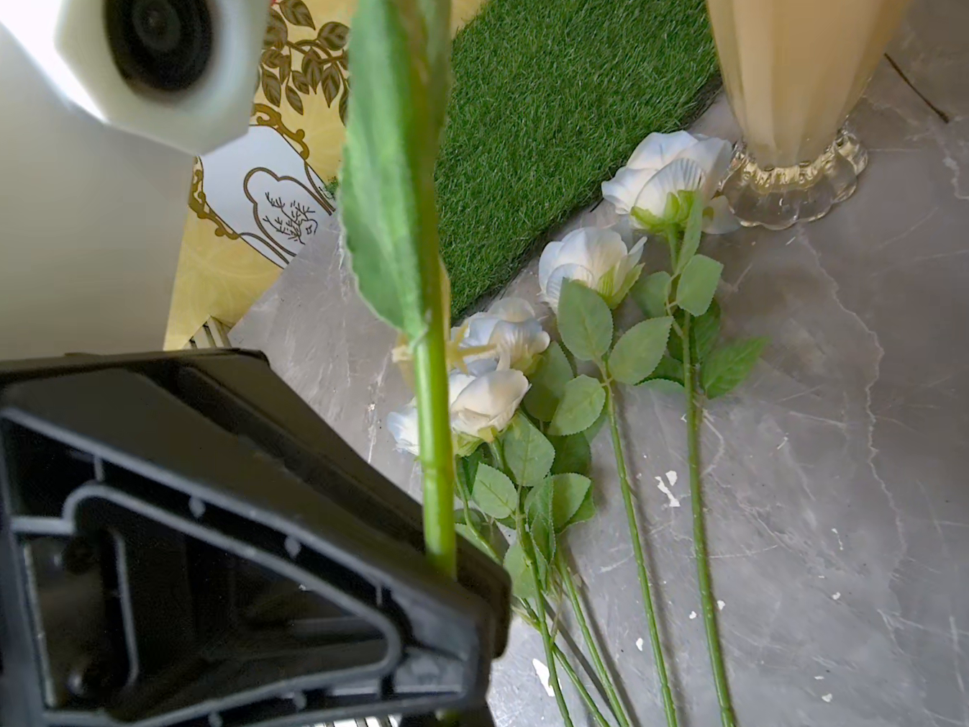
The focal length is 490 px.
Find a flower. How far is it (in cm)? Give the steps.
Location: (592, 257)
Edge pixels: (538, 269), (641, 265)
Span in the image = sqrt((641 - 538)**2 + (269 - 265)**2) = 103 px
Actual span ~ 7.8 cm
Distance from the camera = focal length * actual span / span in the image = 490 * 7.8 / 103 = 37.1 cm
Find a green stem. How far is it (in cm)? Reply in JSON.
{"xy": [688, 368], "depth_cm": 34.9}
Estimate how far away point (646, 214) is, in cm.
36.7
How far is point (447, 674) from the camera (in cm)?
7.6
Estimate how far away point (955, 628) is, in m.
0.25
